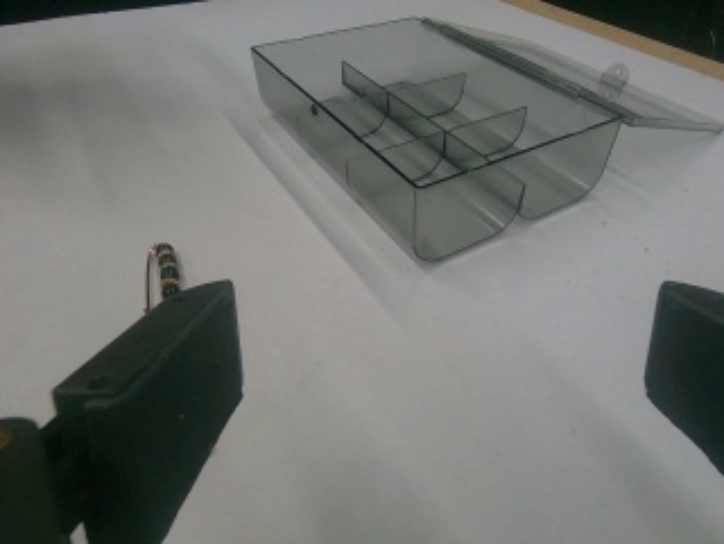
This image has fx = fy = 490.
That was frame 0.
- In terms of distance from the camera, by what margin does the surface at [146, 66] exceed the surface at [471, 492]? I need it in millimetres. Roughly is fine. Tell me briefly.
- Roughly 252 mm.
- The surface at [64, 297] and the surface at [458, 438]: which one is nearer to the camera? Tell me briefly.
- The surface at [458, 438], it seems.
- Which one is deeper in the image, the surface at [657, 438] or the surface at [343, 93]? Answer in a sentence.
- I think the surface at [343, 93].
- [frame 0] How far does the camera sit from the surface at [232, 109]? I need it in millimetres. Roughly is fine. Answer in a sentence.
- The camera is 341 mm from the surface at [232, 109].
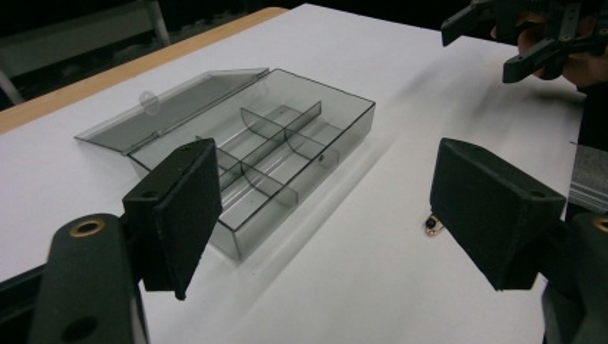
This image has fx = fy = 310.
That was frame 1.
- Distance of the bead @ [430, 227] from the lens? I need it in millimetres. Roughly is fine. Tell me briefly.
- Depth: 239 mm.
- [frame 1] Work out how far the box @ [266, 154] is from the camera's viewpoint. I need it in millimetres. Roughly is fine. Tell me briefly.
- Depth: 295 mm.
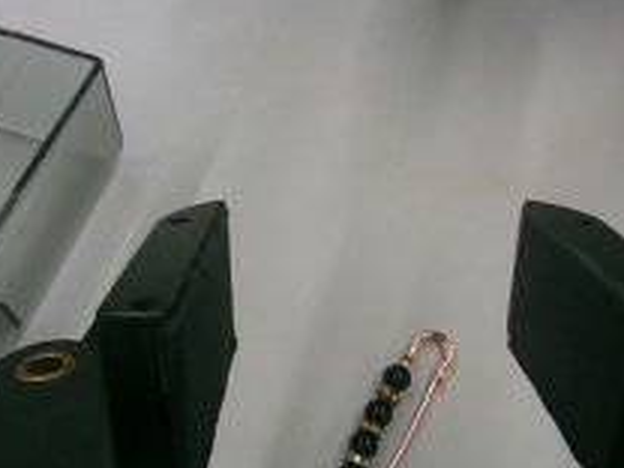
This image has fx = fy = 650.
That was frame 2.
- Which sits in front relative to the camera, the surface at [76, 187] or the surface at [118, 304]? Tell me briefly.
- the surface at [118, 304]
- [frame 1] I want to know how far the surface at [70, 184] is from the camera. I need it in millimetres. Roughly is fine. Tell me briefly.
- Roughly 284 mm from the viewpoint.
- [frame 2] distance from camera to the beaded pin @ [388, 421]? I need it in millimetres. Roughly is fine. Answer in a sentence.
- The depth is 166 mm.
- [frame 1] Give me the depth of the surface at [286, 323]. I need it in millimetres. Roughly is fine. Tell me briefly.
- Depth: 194 mm.
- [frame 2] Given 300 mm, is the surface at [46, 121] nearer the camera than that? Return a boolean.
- true
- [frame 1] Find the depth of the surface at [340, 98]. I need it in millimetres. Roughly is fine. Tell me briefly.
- Somewhere near 311 mm.
